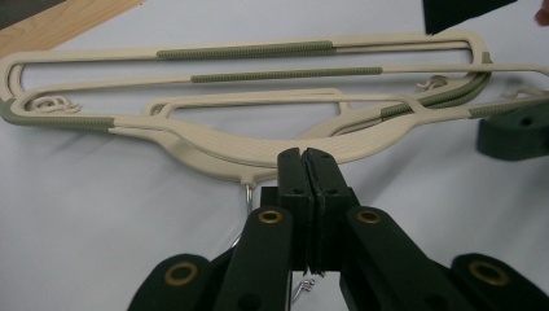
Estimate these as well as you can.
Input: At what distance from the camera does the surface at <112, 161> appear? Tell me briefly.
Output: 20.3 centimeters.
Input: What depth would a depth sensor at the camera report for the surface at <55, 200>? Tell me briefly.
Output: Around 19.0 centimeters.
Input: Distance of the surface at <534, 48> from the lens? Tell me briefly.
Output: Roughly 24.9 centimeters from the viewpoint.
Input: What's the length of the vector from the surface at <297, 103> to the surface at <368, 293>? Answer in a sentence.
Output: It's about 17.9 centimeters.
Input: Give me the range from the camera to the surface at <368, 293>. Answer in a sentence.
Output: It's 6.1 centimeters away.
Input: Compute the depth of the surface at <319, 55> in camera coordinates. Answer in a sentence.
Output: The camera is 24.7 centimeters from the surface at <319, 55>.
